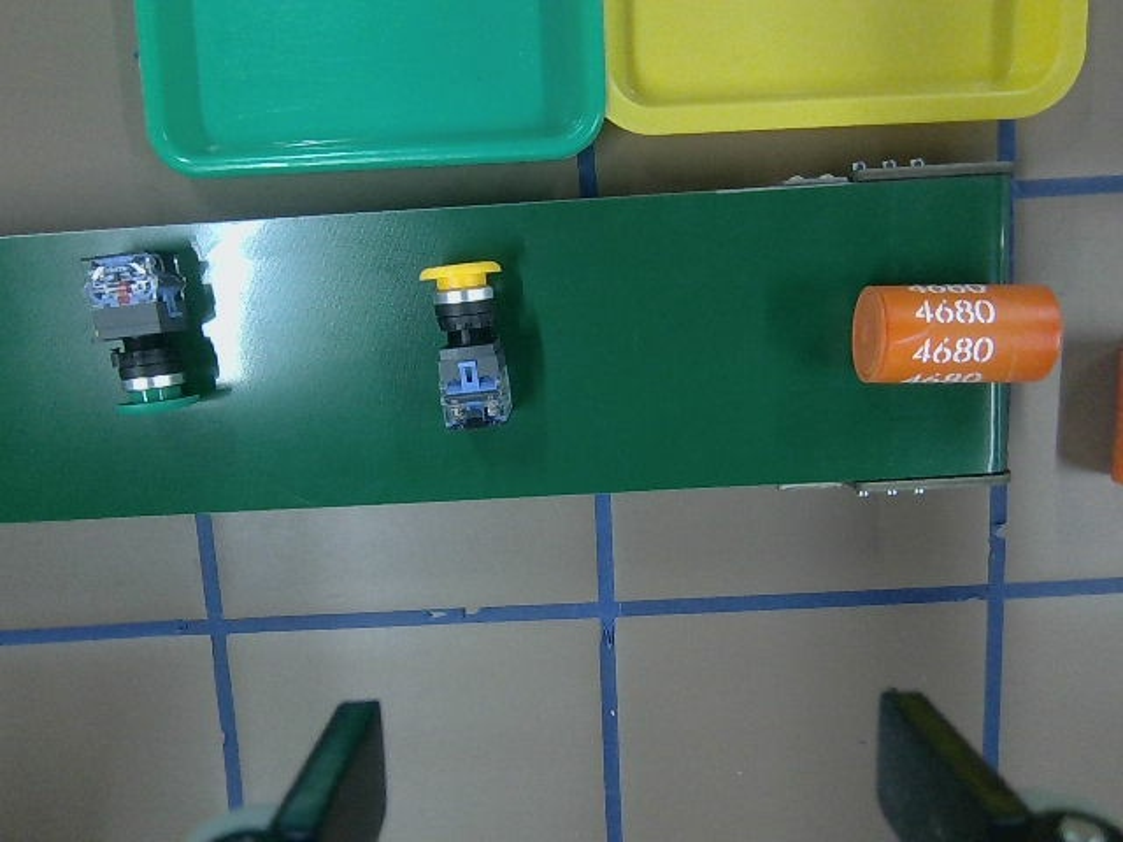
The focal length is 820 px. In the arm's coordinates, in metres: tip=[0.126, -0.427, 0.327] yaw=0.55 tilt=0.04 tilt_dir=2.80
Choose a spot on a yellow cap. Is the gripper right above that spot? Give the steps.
Yellow cap: at (462, 276)
Going straight down, the gripper lands at: (603, 492)
Gap right in the picture: about -0.066 m
Gap up in the picture: about 0.110 m
Picture right, in the arm's axes = (cos(yaw), sin(yaw)) = (cos(0.55), sin(0.55)) = (0.853, 0.523)
Picture up, in the arm's axes = (-sin(yaw), cos(yaw)) = (-0.523, 0.853)
Move = gap right * picture right + gap up * picture up = -0.066 * (0.853, 0.523) + 0.110 * (-0.523, 0.853) = (-0.114, 0.059) m
Goal = tip + move = (0.126, -0.427) + (-0.114, 0.059) = (0.012, -0.368) m
Distance to move = sqrt((-0.114)^2 + 0.059^2) = 0.128 m
Lined up (within 0.02 m)? 0.128 >= 0.02, so no
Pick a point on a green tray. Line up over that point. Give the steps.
Green tray: at (258, 86)
Going straight down, the gripper lands at: (603, 492)
Gap right in the picture: about -0.190 m
Gap up in the picture: about 0.226 m
Picture right, in the arm's axes = (cos(yaw), sin(yaw)) = (cos(0.55), sin(0.55)) = (0.853, 0.523)
Picture up, in the arm's axes = (-sin(yaw), cos(yaw)) = (-0.523, 0.853)
Move = gap right * picture right + gap up * picture up = -0.190 * (0.853, 0.523) + 0.226 * (-0.523, 0.853) = (-0.280, 0.093) m
Goal = tip + move = (0.126, -0.427) + (-0.280, 0.093) = (-0.154, -0.334) m
Distance to move = sqrt((-0.280)^2 + 0.093^2) = 0.295 m
Lined up before moving (within 0.02 m)? 0.295 >= 0.02, so no
